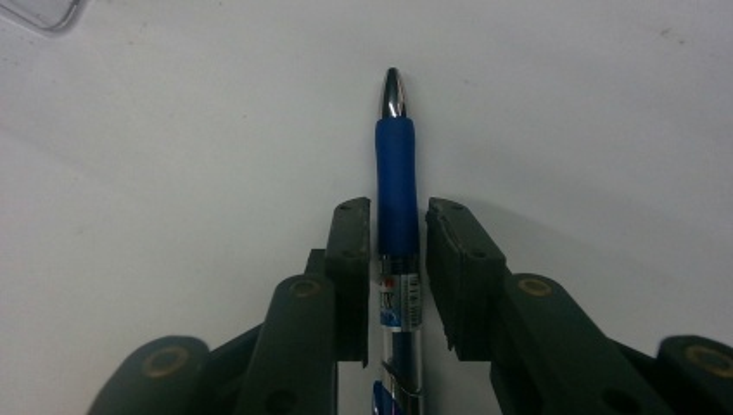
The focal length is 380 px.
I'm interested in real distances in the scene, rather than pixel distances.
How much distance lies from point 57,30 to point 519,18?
154 mm

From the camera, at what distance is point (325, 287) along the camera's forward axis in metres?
0.070

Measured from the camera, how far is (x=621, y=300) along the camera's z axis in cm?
10.7

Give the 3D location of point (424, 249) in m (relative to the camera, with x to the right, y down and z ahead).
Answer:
(0.015, 0.011, 0.097)

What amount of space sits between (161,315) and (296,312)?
80mm

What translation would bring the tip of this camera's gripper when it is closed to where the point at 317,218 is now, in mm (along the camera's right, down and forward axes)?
(-24, -3, 5)

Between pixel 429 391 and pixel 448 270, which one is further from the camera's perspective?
pixel 429 391

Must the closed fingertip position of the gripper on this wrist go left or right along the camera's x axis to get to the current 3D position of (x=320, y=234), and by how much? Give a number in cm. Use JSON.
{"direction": "left", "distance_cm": 2.3}

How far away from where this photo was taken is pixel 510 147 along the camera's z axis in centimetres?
11.3

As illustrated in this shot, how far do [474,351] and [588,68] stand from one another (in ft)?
0.301

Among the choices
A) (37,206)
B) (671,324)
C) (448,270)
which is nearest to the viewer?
(448,270)

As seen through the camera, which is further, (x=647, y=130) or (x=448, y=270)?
(x=647, y=130)

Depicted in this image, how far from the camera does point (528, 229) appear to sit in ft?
0.364

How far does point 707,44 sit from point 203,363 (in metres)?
0.152

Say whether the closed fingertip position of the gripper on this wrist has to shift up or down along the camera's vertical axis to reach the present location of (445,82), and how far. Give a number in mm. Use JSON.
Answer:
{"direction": "up", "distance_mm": 45}

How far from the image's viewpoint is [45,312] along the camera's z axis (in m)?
0.123

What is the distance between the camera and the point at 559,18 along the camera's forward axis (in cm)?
11.4

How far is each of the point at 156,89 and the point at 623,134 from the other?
0.484 ft

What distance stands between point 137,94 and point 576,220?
145mm

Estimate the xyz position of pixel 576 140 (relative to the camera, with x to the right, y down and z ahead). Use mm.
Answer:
(63, -20, 111)

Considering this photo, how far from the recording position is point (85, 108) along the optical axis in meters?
0.126

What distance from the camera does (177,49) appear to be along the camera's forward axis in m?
0.125

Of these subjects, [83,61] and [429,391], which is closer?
[429,391]

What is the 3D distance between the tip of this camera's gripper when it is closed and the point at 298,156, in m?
0.038

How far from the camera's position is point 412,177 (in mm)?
96

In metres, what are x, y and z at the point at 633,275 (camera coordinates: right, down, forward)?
(0.077, 0.020, 0.107)

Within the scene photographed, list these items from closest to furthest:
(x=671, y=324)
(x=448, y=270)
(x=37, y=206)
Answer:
1. (x=448, y=270)
2. (x=671, y=324)
3. (x=37, y=206)
